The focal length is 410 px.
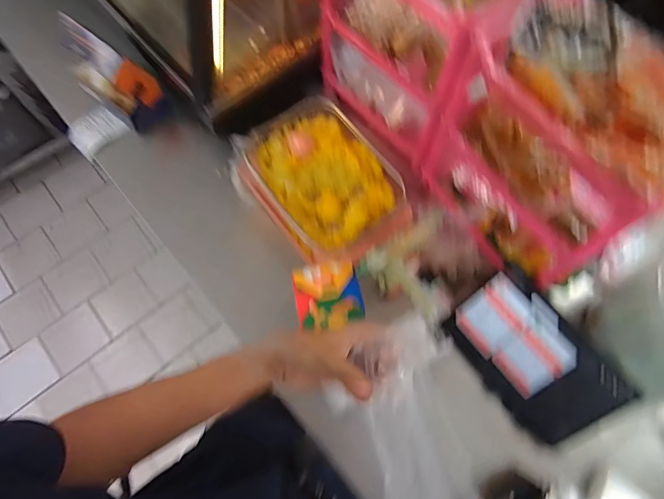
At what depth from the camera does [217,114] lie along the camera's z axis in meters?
0.759

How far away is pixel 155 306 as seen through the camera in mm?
1639

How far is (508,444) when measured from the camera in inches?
25.95

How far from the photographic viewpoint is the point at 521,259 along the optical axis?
2.363ft

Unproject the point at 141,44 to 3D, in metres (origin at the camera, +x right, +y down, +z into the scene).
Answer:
(-0.356, -0.383, 0.770)

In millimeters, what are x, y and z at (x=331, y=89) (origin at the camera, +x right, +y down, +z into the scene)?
(-2, -341, 884)

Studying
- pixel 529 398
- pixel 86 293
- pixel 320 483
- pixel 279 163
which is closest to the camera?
pixel 320 483

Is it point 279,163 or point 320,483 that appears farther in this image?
point 279,163

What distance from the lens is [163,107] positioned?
865 millimetres

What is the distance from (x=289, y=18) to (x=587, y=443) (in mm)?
840

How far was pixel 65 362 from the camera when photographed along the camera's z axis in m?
1.577

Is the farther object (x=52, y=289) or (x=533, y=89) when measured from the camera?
(x=52, y=289)

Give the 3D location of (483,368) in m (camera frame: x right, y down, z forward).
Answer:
(0.252, 0.198, 0.687)

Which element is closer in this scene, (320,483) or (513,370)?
(320,483)

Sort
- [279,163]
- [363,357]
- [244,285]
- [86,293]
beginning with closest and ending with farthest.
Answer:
[363,357]
[279,163]
[244,285]
[86,293]

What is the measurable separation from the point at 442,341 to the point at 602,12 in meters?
0.516

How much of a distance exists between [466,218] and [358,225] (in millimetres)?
193

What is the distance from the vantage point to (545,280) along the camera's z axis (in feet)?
2.060

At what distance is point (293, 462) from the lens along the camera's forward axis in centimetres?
48.0

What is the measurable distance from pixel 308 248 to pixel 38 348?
4.824 ft

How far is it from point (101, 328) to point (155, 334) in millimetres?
203

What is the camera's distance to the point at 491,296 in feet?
2.165

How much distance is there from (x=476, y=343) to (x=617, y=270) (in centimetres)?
29.0
